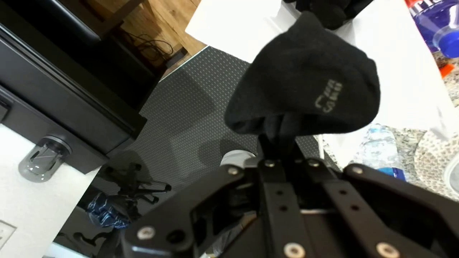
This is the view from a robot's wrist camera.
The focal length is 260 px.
Measured from the camera, the black cloth located at (304, 79) is 4.9 inches away.
The black cloth located at (304, 79) measures 2.4 inches across.
